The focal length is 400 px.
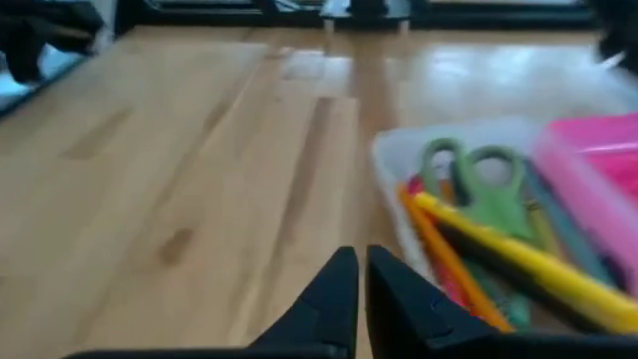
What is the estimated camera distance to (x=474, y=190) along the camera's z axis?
0.920 feet

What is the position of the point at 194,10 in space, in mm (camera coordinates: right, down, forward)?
(-191, -258, 621)

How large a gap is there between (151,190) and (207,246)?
0.275 feet

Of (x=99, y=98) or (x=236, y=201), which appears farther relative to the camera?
(x=99, y=98)

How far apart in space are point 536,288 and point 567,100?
0.934ft

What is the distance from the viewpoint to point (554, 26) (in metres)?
0.58

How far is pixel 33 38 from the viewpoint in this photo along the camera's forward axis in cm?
42.4

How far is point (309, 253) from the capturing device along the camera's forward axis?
262 millimetres

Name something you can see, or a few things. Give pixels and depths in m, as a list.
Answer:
- box (510,237): 0.243 m

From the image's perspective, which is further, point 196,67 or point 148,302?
point 196,67

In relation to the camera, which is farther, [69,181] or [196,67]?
[196,67]

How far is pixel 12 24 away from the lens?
0.41 m

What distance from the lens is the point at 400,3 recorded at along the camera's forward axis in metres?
0.59

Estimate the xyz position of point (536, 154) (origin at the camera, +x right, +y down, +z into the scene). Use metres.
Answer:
(0.180, -0.020, 0.332)

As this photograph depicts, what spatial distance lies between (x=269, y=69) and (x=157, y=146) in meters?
0.18

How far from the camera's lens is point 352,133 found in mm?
377

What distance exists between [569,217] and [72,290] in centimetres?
32.7

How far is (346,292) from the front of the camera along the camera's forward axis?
75 mm
